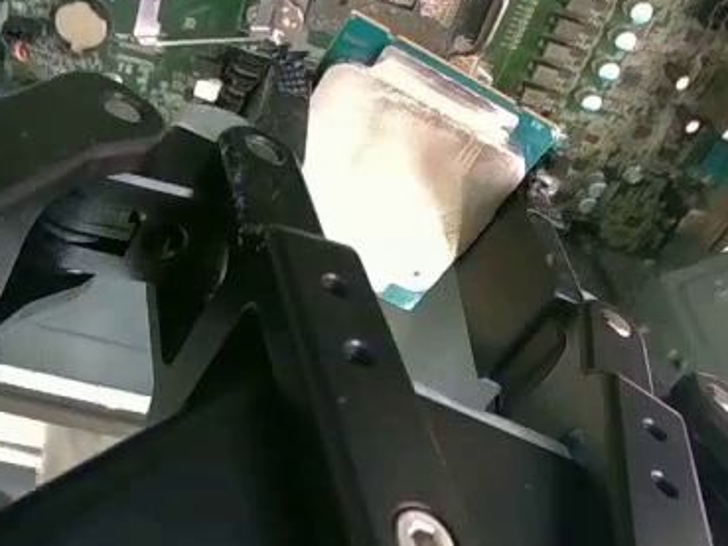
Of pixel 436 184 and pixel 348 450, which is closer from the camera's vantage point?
pixel 348 450

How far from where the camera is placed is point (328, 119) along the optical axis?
0.136 meters

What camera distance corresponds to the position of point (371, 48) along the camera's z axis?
0.131 metres

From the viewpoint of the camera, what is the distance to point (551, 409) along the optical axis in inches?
4.30

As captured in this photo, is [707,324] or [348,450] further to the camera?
[707,324]

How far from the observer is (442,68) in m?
0.135

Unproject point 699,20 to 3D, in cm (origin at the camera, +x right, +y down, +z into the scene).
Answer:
(13.1, -9.8, 29.9)

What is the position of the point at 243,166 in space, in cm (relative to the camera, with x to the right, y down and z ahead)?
(-1.6, -1.4, 10.5)

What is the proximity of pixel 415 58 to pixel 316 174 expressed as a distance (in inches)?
1.10

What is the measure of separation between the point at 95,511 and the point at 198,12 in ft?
0.886

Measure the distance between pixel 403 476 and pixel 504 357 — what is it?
6.6cm

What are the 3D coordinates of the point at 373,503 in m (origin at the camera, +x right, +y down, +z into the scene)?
(0.001, 0.018, 0.064)

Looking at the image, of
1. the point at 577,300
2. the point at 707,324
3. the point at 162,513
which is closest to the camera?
the point at 162,513

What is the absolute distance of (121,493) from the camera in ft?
0.205

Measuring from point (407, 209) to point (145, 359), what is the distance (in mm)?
121

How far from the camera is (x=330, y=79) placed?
0.132 m

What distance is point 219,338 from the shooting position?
0.094 meters

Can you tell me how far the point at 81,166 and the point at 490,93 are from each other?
0.248 feet

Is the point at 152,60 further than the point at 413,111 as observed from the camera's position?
Yes

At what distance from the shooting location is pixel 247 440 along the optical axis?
0.073 metres

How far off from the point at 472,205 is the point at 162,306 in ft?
0.214

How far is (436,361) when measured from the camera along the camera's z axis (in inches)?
11.32

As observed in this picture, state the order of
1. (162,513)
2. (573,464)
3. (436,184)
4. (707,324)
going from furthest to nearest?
(707,324) → (436,184) → (573,464) → (162,513)
